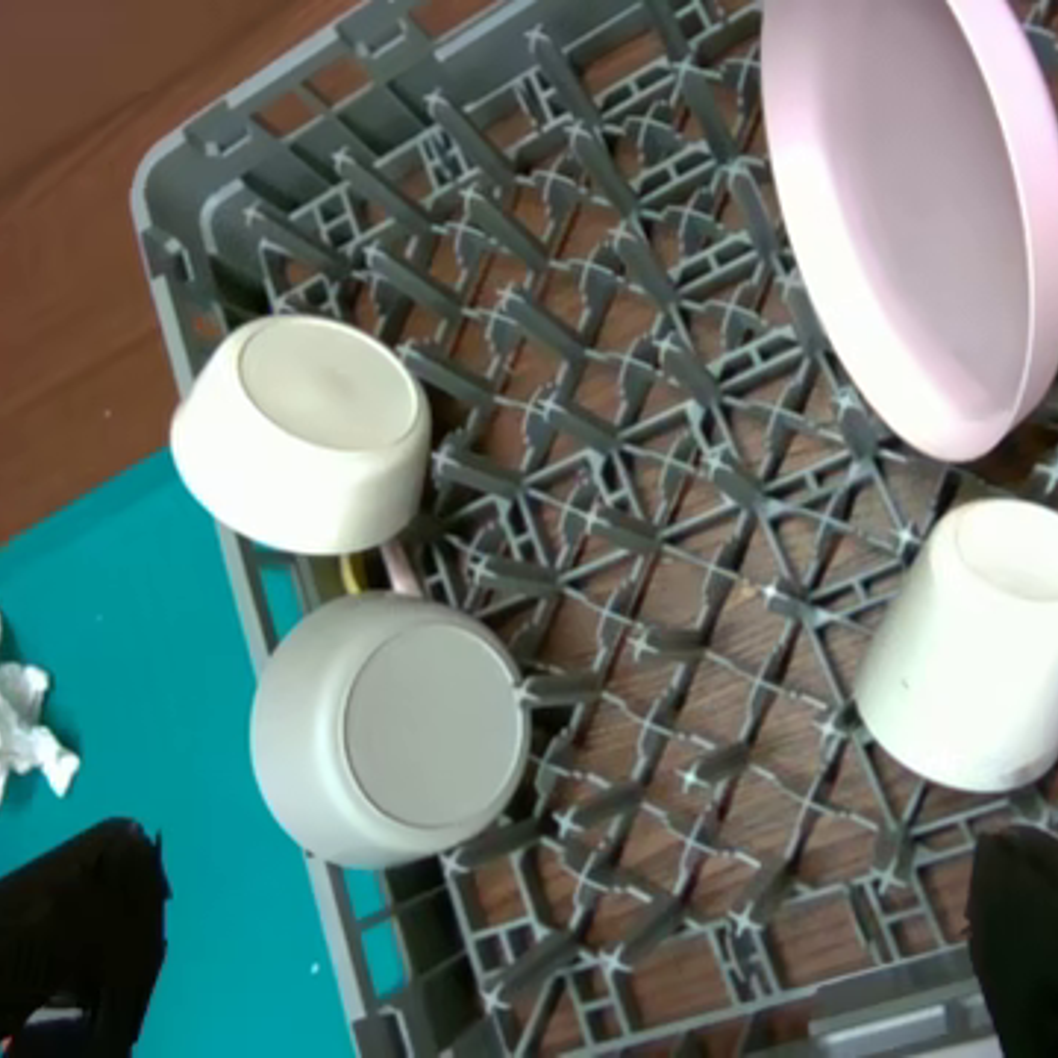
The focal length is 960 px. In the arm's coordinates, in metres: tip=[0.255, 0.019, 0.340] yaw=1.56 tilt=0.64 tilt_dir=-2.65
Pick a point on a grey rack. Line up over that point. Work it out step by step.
Grey rack: at (786, 862)
Where the gripper would land: (835, 701)
Offset right in the image: about -0.021 m
Offset up in the image: about -0.067 m
Image right, in the arm's axes = (cos(yaw), sin(yaw)) = (cos(1.56), sin(1.56)) = (0.011, 1.000)
Image up, in the arm's axes = (-sin(yaw), cos(yaw)) = (-1.000, 0.011)
Move = offset right * image right + offset up * image up = -0.021 * (0.011, 1.000) + (-0.067) * (-1.000, 0.011) = (0.067, -0.022) m
Goal = tip + move = (0.255, 0.019) + (0.067, -0.022) = (0.322, -0.003) m
Length of the move = sqrt(0.067^2 + (-0.022)^2) = 0.071 m
Already lined up (within 0.02 m)? 0.071 >= 0.02, so no
